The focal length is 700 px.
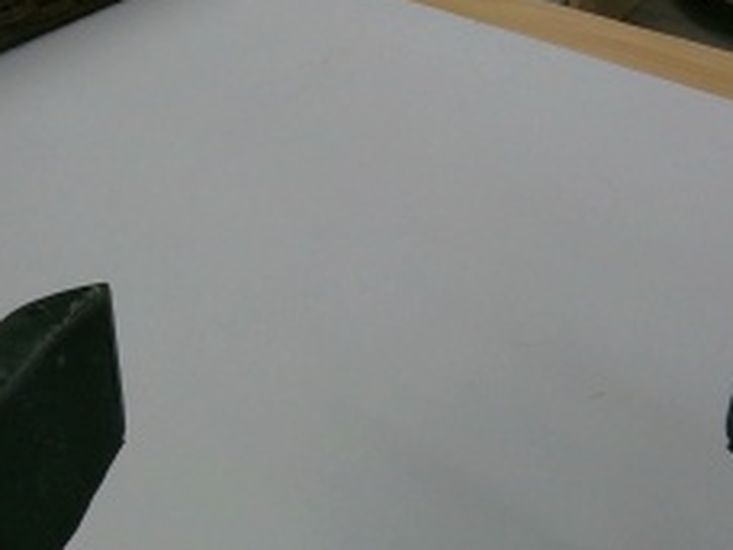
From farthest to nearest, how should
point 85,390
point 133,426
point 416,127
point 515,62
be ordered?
point 515,62, point 416,127, point 133,426, point 85,390

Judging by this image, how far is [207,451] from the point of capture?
0.235m

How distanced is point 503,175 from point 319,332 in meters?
0.128

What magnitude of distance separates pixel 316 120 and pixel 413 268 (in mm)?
122

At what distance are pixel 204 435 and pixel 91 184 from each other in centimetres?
16.2

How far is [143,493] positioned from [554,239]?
0.193 meters

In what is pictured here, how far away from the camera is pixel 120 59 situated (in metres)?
0.429

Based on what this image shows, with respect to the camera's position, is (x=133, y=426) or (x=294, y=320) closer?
(x=133, y=426)

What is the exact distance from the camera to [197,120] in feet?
1.237

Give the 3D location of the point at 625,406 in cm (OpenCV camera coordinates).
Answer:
(9.0, 4.6, 24.3)

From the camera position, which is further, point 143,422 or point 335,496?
point 143,422

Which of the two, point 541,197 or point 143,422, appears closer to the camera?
point 143,422

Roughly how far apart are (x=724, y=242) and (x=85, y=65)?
367mm

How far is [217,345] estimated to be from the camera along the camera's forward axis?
0.267m

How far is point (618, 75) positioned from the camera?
39.7 centimetres

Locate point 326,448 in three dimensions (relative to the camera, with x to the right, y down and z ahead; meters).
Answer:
(-0.014, 0.058, 0.234)

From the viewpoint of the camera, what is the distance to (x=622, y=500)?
0.219 meters

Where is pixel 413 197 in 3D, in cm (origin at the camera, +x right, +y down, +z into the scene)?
(2.2, -3.6, 32.6)

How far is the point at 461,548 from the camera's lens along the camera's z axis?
0.209 metres

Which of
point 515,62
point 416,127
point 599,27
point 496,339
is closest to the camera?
point 496,339

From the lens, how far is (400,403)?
0.810 ft

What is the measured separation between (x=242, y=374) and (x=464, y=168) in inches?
6.05

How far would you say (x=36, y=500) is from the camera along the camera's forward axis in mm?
74
